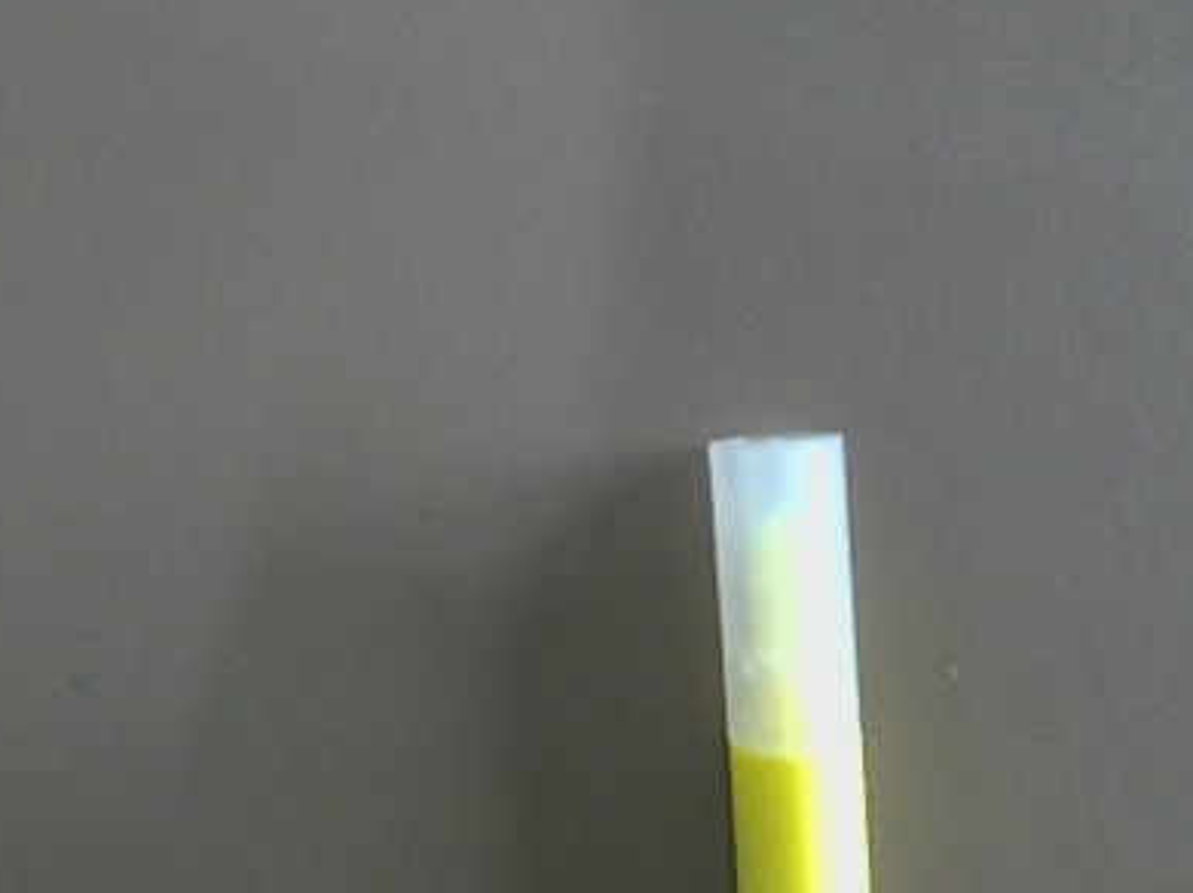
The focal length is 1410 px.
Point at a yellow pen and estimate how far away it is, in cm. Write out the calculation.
Location: (778, 484)
Opposite edges: (735, 816), (863, 808)
Size in the image = sqrt((863 - 735)^2 + (816 - 808)^2) = 128 px
Physical size ≈ 1.5 cm
Distance from the camera = focal length * physical size / size in the image = 1410 * 1.5 / 128 = 16.5 cm
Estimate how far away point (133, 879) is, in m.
0.173
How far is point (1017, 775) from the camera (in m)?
0.172
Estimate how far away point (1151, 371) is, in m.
0.170
